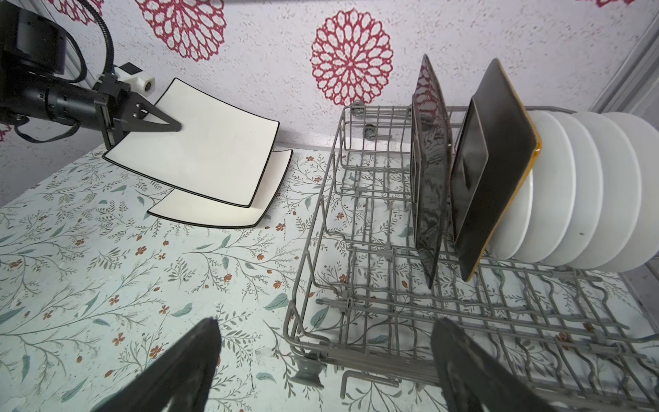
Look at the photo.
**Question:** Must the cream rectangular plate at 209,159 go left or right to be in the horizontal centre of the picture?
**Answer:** Right.

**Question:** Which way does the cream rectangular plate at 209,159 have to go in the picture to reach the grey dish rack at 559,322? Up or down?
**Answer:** Down.

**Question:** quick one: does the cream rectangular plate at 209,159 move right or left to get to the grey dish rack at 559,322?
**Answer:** Right.

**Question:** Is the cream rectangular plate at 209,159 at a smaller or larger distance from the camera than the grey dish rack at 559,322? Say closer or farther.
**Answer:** Farther.

